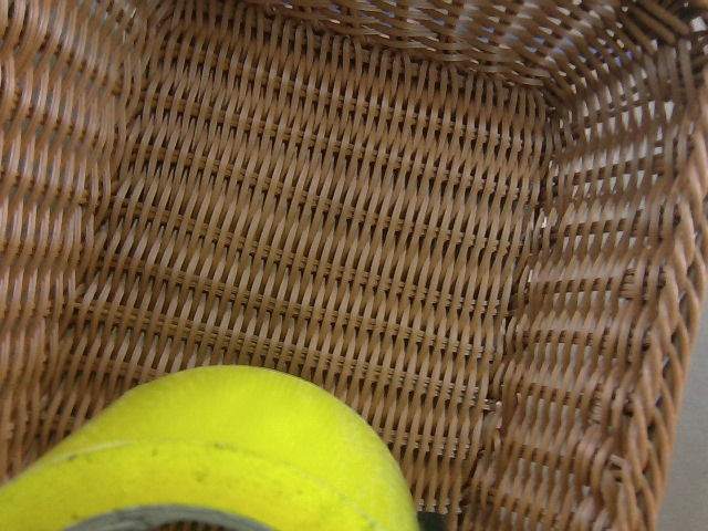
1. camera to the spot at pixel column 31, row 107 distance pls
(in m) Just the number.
0.166
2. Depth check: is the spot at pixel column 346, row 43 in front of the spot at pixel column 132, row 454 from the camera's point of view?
No
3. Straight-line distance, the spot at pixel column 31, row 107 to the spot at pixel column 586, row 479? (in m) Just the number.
0.223
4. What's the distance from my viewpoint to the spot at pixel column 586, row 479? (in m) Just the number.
0.176
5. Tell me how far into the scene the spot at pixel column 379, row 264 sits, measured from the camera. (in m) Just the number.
0.220
